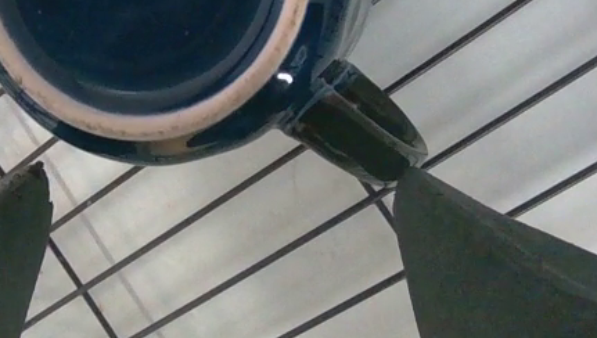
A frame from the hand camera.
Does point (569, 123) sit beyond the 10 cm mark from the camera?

Yes

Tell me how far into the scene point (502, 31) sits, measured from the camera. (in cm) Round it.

The camera is 20 cm from point (502, 31).

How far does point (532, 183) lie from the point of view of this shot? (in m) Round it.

It's 0.21 m away.

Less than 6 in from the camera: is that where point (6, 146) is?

No

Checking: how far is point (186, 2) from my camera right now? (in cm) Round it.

Looks like 11 cm.

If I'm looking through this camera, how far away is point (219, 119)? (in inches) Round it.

4 in from the camera.

